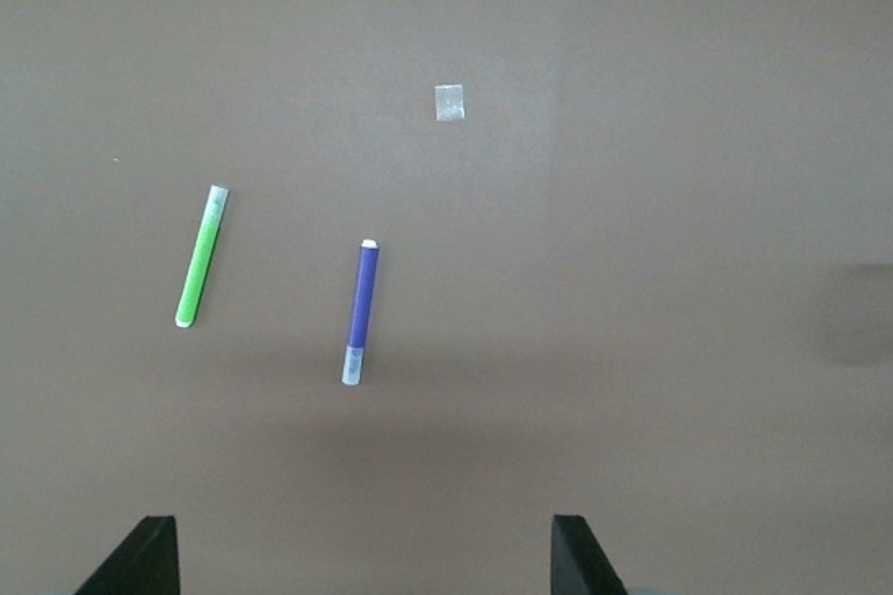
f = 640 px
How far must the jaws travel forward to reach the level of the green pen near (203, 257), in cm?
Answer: 40.8 centimeters.
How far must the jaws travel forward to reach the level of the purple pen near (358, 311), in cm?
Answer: 40.7 centimeters.
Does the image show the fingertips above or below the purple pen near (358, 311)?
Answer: In the image, the fingertips are below the purple pen near (358, 311).
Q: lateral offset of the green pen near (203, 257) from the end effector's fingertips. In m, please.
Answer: Estimate: 0.171 meters to the left.
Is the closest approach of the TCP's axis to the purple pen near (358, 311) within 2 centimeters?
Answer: no
